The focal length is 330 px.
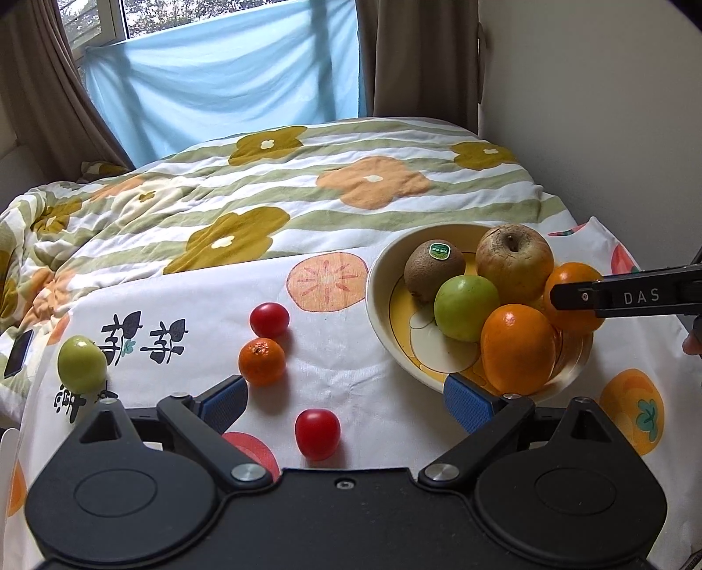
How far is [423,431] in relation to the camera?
21.3cm

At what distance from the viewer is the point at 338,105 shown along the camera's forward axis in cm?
134.1

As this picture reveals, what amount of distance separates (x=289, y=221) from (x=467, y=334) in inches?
21.84

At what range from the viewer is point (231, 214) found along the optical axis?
2.417ft

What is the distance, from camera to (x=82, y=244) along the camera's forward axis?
774mm

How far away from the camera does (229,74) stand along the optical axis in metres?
1.128

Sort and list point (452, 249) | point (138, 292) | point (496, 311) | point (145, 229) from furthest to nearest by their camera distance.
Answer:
point (145, 229) → point (138, 292) → point (452, 249) → point (496, 311)

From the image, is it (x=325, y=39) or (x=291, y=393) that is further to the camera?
(x=325, y=39)

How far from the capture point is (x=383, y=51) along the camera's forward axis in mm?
1024

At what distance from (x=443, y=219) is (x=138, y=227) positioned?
0.812m

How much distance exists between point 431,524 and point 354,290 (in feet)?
0.867

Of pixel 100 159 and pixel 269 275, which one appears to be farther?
pixel 100 159

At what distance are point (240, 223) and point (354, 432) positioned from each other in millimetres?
617

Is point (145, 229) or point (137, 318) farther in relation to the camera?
point (145, 229)

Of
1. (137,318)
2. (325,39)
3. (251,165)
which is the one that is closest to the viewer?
(137,318)

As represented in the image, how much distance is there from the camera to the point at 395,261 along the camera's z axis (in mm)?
296

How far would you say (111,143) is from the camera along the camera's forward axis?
45.24 inches

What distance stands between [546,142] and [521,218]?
19.09 inches

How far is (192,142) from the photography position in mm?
1312

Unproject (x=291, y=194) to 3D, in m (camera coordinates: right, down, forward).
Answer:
(-0.134, -0.274, 0.778)

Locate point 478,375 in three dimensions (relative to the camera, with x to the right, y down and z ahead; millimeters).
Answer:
(101, 54, 231)

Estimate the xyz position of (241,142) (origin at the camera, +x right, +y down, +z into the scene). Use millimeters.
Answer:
(-383, -593, 1056)

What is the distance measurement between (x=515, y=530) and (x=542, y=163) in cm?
120.4
